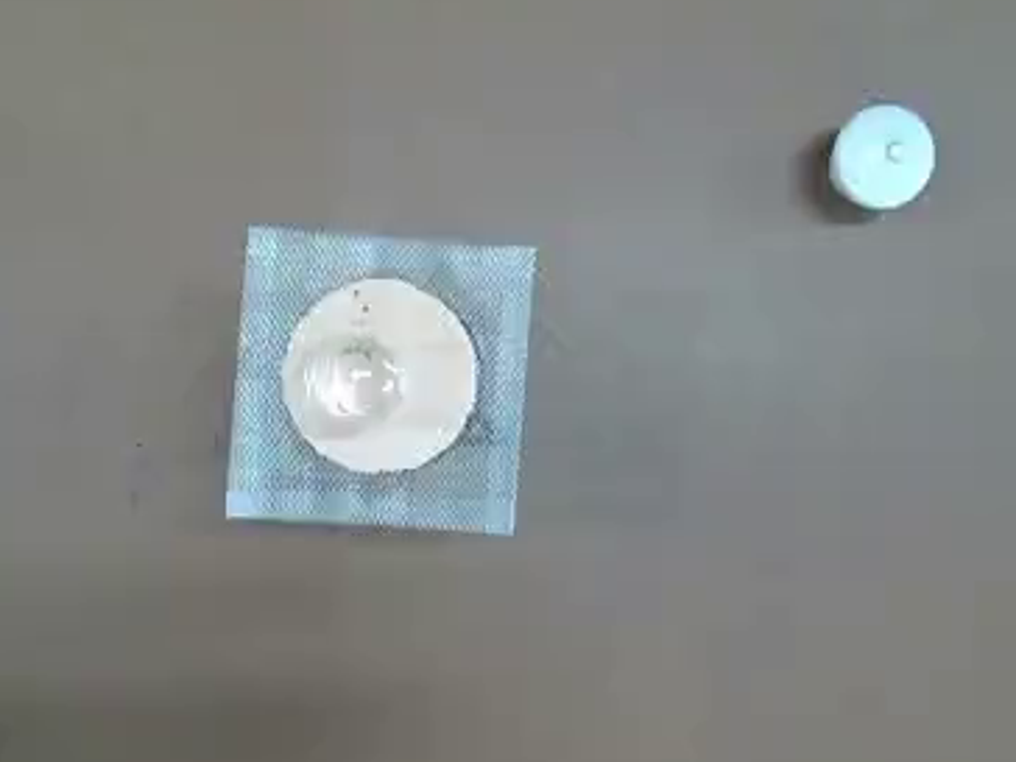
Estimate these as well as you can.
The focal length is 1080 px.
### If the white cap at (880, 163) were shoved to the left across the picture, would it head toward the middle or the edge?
the middle

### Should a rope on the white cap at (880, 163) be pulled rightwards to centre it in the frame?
no

